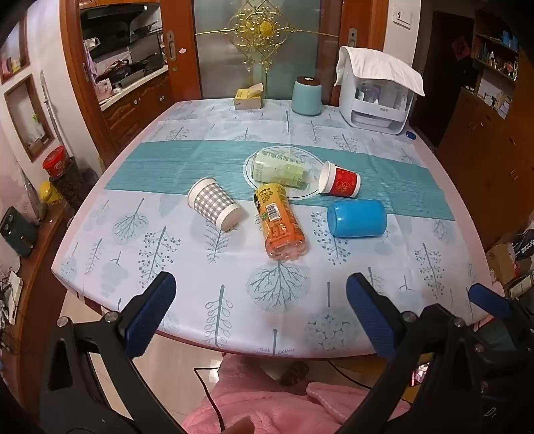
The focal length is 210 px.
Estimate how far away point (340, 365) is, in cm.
74.6
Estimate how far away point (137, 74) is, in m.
1.318
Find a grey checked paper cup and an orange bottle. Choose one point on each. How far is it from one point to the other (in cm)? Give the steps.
Grey checked paper cup: pixel (208, 199), depth ≈ 35.3 cm
Orange bottle: pixel (284, 237), depth ≈ 30.3 cm
Offset in the image plane ≈ 14.0 cm
Depth offset = 35.3 − 30.3 = 5.0 cm
Distance = √(offset in the image plane² + depth offset²) = √(14.0² + 5.0²) = 14.9 cm
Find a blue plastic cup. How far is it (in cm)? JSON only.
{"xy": [351, 219], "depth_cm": 33.8}
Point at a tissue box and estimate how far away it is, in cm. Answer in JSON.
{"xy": [247, 98], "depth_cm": 71.1}
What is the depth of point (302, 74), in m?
0.766
